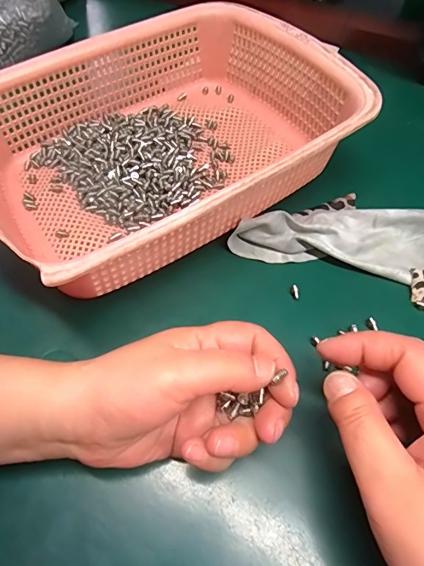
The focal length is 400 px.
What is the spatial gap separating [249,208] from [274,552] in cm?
20.6

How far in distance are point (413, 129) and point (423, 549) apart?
47.0cm

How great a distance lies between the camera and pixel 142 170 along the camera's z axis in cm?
33.1

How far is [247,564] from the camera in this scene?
0.214 metres

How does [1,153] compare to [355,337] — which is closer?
[355,337]

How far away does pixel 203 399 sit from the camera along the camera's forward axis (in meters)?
0.226

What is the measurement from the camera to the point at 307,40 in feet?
1.066

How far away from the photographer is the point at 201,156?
1.175 feet

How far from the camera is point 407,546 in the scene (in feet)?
0.527

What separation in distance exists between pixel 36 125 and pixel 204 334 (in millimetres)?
259

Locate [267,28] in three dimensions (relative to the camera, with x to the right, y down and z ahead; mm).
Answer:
(49, -224, 343)

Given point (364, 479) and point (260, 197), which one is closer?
point (364, 479)

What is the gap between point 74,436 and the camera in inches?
7.71

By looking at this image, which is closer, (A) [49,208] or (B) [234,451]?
(B) [234,451]

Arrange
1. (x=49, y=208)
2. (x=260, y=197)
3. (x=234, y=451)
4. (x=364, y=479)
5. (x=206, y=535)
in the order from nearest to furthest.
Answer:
(x=364, y=479) → (x=234, y=451) → (x=206, y=535) → (x=260, y=197) → (x=49, y=208)

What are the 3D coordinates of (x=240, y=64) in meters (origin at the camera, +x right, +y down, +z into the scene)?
(0.028, -0.214, 0.383)

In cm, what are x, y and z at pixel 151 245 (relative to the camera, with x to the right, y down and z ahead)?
(-3.8, -2.4, 25.1)

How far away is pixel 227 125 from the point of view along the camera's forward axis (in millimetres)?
381

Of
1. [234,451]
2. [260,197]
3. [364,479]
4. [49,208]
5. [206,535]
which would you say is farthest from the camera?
[49,208]

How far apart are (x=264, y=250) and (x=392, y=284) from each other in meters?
0.094

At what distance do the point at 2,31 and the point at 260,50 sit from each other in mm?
250

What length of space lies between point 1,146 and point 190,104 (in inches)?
7.30

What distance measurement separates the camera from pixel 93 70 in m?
0.342
